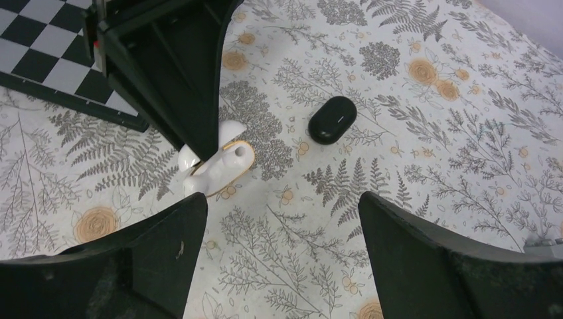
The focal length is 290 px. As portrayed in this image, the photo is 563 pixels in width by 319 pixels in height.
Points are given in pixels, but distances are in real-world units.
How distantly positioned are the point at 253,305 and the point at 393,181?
0.656ft

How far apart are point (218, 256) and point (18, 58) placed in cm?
30.3

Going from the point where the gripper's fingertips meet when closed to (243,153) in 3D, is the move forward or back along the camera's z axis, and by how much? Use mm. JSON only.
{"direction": "forward", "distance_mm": 63}

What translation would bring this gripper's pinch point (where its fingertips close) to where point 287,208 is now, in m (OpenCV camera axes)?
(0.004, 0.030, 0.157)

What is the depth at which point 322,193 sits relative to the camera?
315 millimetres

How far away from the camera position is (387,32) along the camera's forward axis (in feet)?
1.317

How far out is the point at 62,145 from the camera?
11.94 inches

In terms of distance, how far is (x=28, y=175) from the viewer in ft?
0.951

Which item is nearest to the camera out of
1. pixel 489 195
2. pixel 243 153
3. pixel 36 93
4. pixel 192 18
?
pixel 192 18

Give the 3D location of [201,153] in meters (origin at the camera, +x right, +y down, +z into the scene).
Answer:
(-0.050, -0.006, 0.173)

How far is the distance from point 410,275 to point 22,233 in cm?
34.5

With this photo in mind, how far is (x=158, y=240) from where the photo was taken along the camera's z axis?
0.093 metres

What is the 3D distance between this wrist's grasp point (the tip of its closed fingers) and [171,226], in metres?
0.061

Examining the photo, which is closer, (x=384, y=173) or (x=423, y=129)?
(x=384, y=173)

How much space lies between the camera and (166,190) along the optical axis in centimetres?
29.9

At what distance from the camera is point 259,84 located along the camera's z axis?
0.352 metres

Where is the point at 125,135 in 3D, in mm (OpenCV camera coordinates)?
(-175, -30, 314)

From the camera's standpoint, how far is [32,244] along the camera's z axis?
27.0cm

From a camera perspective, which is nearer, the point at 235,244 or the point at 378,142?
the point at 235,244

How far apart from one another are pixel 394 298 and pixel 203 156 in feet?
0.409

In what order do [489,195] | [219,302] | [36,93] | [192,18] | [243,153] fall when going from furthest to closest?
[489,195] → [36,93] → [219,302] → [243,153] → [192,18]

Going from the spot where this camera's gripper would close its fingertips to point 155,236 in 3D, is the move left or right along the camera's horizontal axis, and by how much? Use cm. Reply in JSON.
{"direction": "left", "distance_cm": 4.0}

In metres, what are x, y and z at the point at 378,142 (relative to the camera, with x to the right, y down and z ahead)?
(0.112, -0.024, 0.343)

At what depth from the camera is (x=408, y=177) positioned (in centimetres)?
33.2

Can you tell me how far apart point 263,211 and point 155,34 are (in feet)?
0.651

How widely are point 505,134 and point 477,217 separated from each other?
12.5 centimetres

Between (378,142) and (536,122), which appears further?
(536,122)
